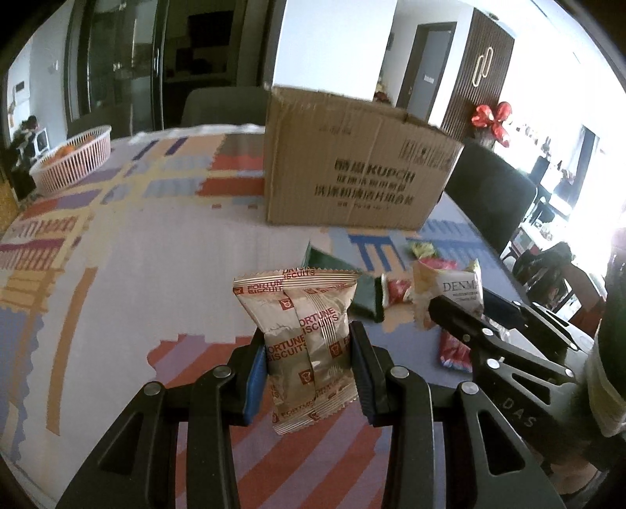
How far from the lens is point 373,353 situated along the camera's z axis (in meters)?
0.09

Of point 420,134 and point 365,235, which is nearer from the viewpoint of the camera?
point 420,134

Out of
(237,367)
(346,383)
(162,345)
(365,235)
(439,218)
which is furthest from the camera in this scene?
(439,218)

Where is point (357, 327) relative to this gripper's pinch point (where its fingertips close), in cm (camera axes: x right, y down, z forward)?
(2.1, -0.7, -2.7)

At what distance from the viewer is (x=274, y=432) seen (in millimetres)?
137

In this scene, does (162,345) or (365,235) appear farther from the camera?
(365,235)

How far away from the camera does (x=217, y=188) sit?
1.078 ft

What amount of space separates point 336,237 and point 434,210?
0.23 meters

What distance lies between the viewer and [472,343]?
10.5cm

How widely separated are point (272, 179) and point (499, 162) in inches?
31.24

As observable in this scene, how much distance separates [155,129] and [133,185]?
1.34m

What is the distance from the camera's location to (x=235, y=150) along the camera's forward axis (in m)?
0.44

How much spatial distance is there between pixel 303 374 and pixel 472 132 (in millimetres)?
2986

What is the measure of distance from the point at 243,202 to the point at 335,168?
13.9cm

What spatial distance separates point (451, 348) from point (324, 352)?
0.16 meters

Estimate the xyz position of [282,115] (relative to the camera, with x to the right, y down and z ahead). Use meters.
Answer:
(-0.025, -0.134, 0.184)

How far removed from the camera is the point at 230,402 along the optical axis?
0.07 meters

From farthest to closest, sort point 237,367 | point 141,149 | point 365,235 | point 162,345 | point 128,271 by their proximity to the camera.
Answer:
1. point 141,149
2. point 365,235
3. point 128,271
4. point 162,345
5. point 237,367

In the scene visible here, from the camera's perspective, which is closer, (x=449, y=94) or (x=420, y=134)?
(x=420, y=134)

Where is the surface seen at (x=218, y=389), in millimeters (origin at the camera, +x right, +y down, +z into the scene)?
(-29, 39, 66)

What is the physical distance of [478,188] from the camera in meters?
0.63

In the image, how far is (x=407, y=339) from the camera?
206 millimetres

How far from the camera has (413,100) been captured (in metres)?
2.61

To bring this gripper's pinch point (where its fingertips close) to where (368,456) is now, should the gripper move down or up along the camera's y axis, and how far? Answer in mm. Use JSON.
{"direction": "down", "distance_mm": 103}

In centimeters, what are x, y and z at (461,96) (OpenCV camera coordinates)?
(153.2, -172.4, 162.0)

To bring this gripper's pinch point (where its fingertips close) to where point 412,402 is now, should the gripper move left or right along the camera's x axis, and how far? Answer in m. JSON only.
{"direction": "right", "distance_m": 0.030}

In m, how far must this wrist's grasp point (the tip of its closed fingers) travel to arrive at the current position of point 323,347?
0.03
